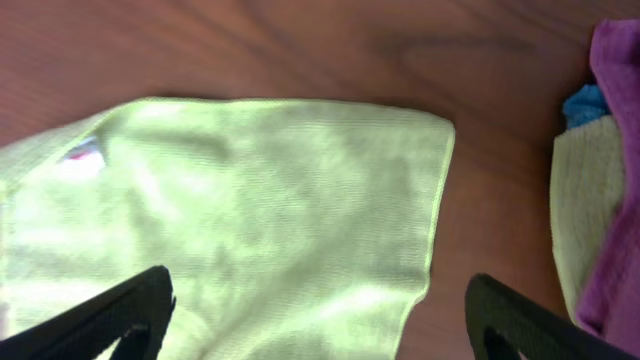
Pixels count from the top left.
how to center the jaws on the purple textured cloth at (607,314)? left or right, up or down, how much
176 millimeters to the right and 85 millimeters down to line up with the purple textured cloth at (607,314).

how far forward must the claw go to be level with the purple textured cloth at (607,314)
Around 73 millimeters to go.

